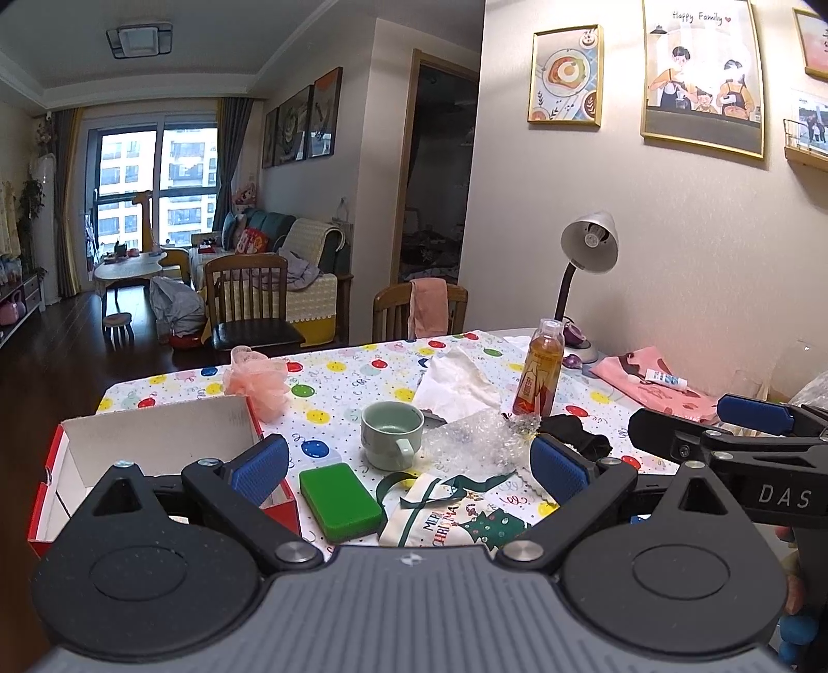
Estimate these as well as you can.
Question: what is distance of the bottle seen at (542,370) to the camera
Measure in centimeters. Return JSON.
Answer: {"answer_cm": 63}

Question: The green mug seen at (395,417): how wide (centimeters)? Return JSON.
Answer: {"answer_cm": 8}

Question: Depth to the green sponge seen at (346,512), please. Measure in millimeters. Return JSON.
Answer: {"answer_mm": 400}

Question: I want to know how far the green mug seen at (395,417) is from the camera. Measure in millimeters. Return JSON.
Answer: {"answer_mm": 555}

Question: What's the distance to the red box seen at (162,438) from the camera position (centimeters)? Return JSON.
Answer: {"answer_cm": 41}

